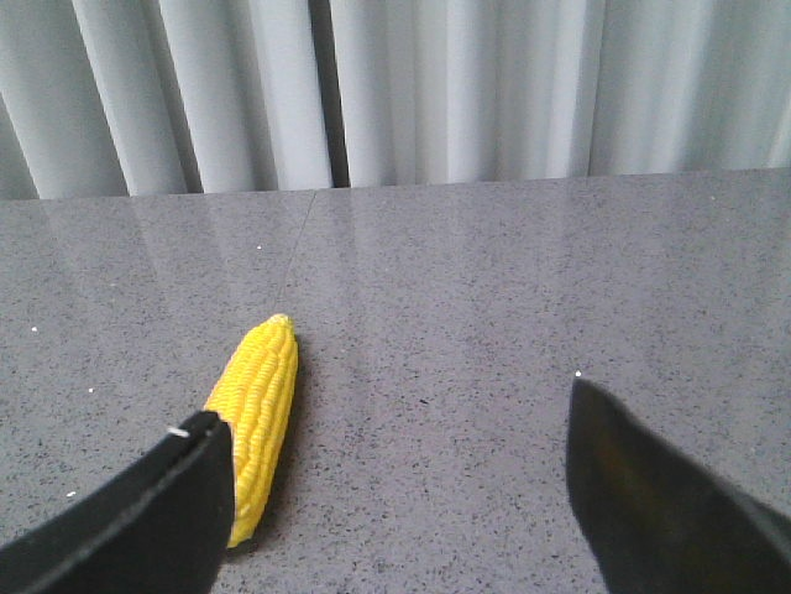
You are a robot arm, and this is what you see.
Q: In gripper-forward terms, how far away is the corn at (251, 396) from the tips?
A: Roughly 20.2 cm
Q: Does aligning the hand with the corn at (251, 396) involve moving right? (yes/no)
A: No
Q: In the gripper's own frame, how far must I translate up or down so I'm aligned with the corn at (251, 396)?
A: Down by 11.0 cm
